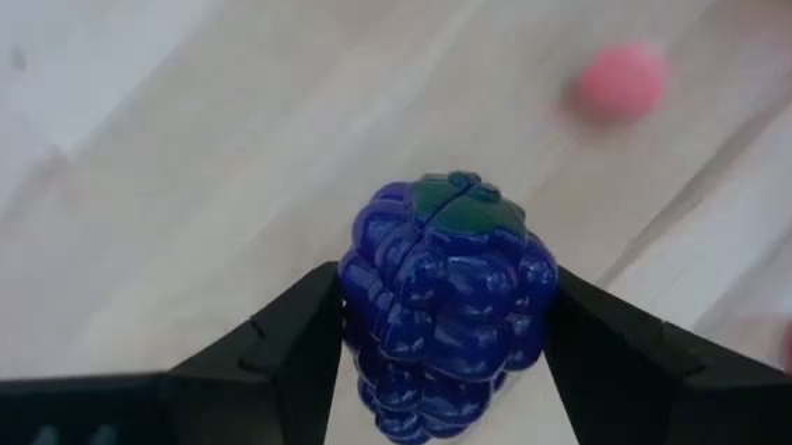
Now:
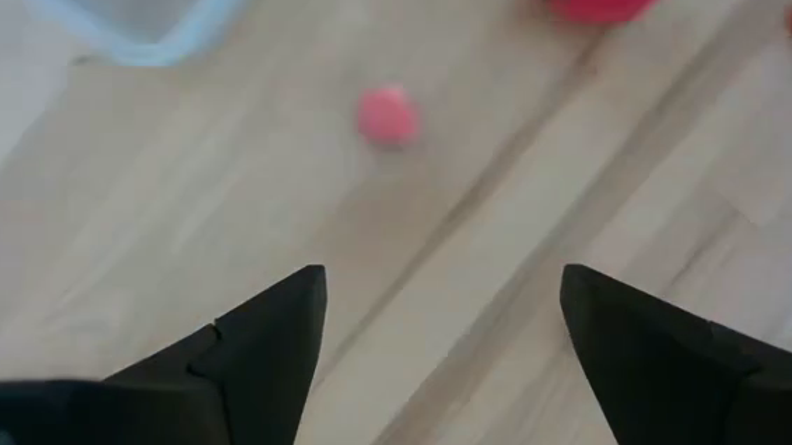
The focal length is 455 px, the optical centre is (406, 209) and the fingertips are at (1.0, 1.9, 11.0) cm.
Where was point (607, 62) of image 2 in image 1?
out of view
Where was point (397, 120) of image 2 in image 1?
[646, 89]
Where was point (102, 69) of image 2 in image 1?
out of view
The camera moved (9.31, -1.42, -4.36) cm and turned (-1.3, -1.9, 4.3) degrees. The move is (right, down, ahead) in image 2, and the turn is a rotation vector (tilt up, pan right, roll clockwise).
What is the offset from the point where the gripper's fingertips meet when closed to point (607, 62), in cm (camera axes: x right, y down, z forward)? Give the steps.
Same point in image 1: out of view, so can't triangulate
Estimated depth ~ 23.2 cm
Right of the camera ~ 10.4 cm
Down from the camera ~ -7.6 cm
From the fingertips = (right, down, depth) - fingertips = (10.4, -7.6, 23.2) - (1.0, 1.9, 11.0) = (9.4, -9.5, 12.2) cm
Between the fingers? no
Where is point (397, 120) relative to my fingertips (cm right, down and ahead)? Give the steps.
Same point in image 1: (646, 89)
Lens distortion: small
Without the rotation = (646, 89) rotated by (1.3, 1.9, -4.3) degrees = (657, 57)
Shift in x = 657 - 397 = 260 px
Pixels from centre = 657 - 406 = 251 px
Depth = (focal length * move right - pixels from centre * move ahead) / shift = (455 * 9.31 - 251 * (-4.36)) / 260 = (4236.05 - (-1094.36)) / 260 = 5330.41 / 260 = 20.5 cm
Right of the camera = (x - centre x) * depth / focal length = (397 - 406) * 20.5 / 455 = -0.4 cm
Down from the camera = (y - centre y) * depth / focal length = (120 - 209) * 20.5 / 455 = -4.0 cm
From the fingertips = (right, down, depth) - fingertips = (-0.4, -4.0, 20.5) - (1.0, 1.9, 11.0) = (-1.4, -5.9, 9.5) cm
Between the fingers? no
